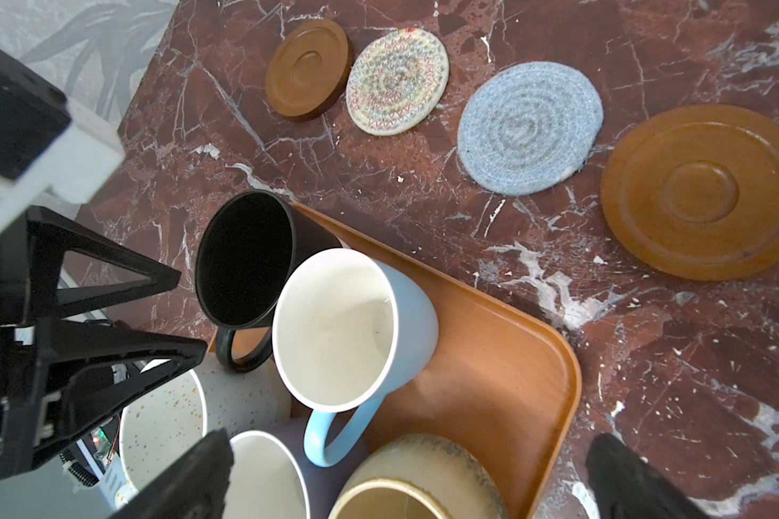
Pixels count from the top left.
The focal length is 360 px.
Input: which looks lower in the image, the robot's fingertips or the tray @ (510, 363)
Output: the robot's fingertips
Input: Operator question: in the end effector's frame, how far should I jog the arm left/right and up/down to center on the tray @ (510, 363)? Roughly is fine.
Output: right by 78 mm and down by 100 mm
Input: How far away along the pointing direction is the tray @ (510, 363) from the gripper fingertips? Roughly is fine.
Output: around 131 mm
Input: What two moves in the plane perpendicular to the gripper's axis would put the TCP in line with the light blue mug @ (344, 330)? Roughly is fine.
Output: left by 39 mm and down by 77 mm
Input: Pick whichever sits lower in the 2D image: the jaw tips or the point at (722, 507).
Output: the point at (722, 507)
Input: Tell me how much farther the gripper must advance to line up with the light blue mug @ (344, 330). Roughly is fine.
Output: around 138 mm
